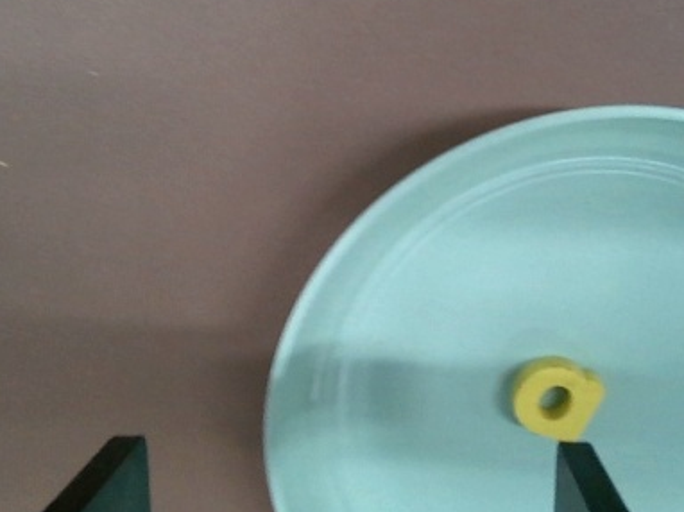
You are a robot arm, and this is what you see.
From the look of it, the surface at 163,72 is 0.202m from the camera.
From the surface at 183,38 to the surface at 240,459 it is 0.136m.
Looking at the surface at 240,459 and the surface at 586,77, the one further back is the surface at 240,459.
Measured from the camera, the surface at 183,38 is 0.199m away.
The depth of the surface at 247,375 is 0.229m.
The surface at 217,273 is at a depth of 0.219m.
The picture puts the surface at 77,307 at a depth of 0.226m.
